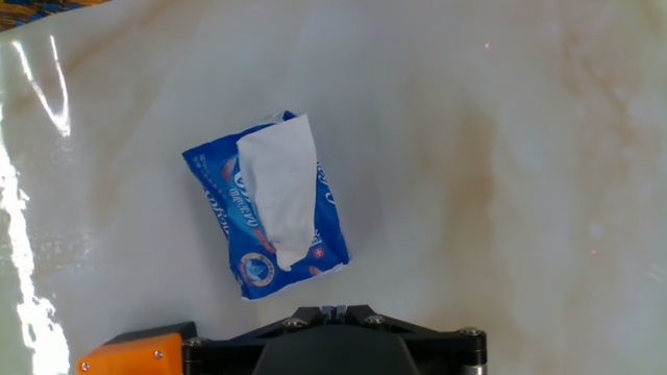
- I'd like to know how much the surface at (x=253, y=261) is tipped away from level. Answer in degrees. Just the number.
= 17
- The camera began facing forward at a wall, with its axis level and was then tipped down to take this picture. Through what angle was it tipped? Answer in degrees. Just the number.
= 83
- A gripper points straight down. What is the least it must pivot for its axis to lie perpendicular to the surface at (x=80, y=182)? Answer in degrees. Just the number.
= 0
